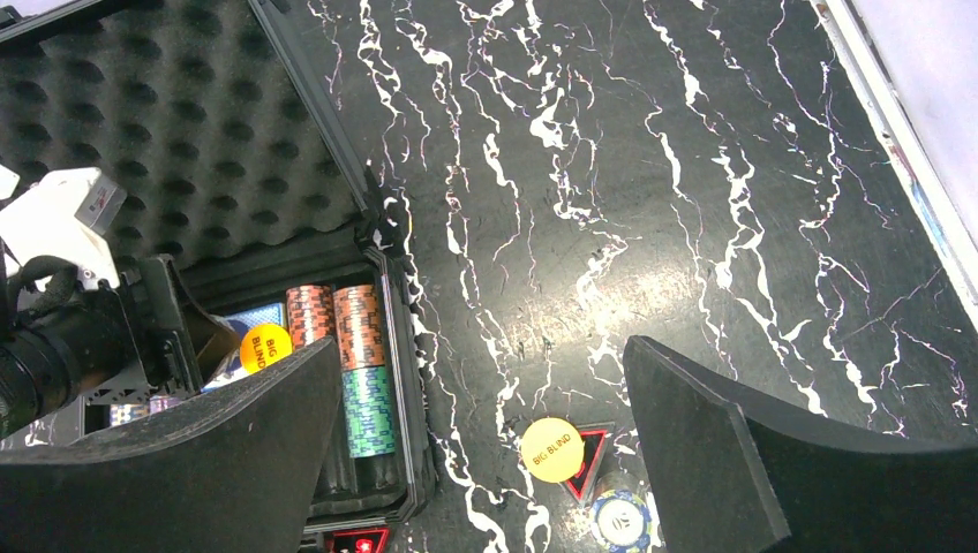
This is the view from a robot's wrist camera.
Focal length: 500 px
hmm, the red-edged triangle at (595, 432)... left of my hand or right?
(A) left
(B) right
(B)
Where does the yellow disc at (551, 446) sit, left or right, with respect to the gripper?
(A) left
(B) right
(B)
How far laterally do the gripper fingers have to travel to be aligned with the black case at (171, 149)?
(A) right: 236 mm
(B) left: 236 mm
(B)
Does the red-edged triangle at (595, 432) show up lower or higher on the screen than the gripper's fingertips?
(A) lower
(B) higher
(A)
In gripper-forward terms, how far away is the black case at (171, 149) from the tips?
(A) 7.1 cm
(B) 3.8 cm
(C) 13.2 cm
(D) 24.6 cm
(D)
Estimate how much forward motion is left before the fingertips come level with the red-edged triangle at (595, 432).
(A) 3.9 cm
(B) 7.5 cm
(B)
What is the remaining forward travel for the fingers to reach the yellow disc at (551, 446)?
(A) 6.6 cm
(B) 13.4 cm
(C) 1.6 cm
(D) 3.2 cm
(A)
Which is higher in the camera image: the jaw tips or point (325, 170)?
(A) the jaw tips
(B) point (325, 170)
(B)
